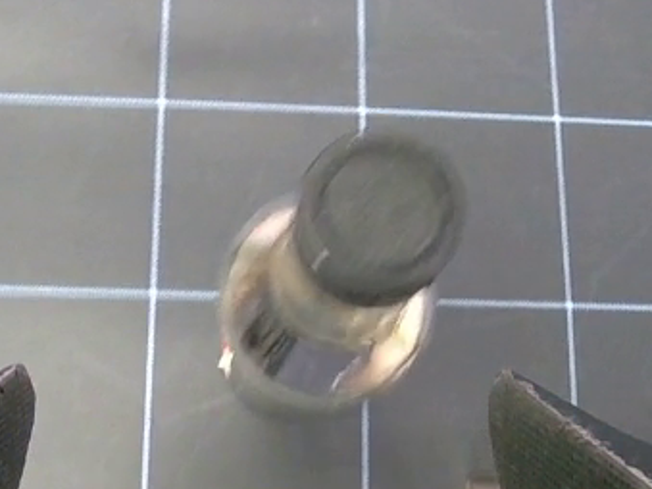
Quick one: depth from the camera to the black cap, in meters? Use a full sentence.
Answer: Relative to the camera, the black cap sits at a depth of 0.137m.
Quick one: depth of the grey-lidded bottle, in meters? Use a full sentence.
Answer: Relative to the camera, the grey-lidded bottle sits at a depth of 0.146m.
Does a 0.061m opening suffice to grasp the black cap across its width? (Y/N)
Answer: Y
